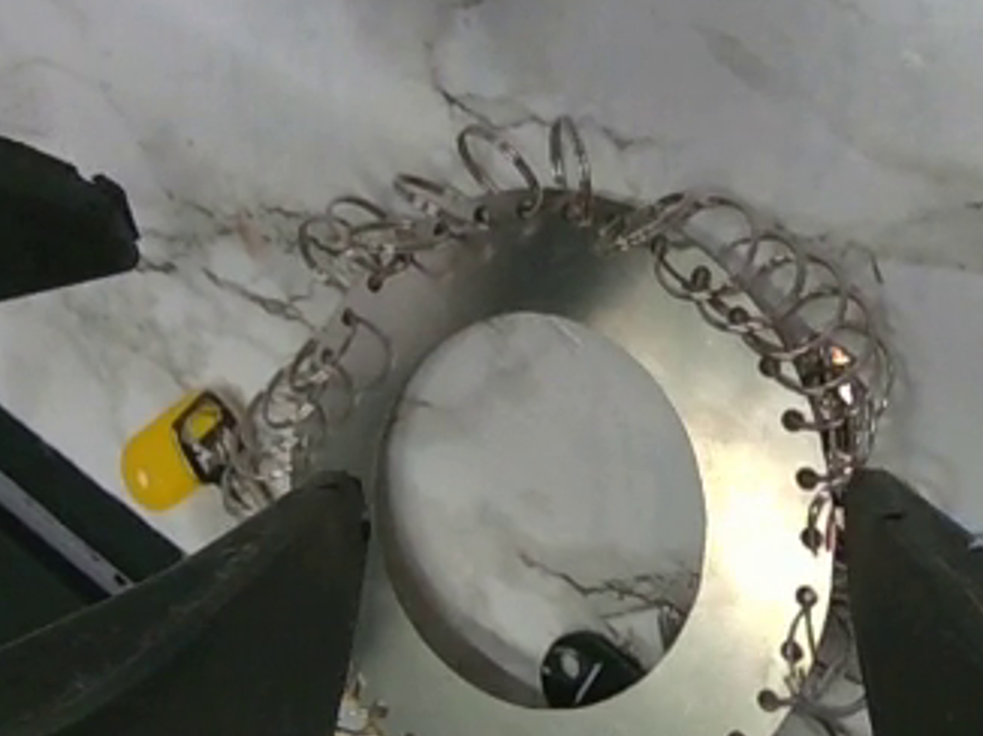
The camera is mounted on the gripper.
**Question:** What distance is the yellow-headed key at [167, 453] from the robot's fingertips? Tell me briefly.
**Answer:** Distance is 8.2 inches.

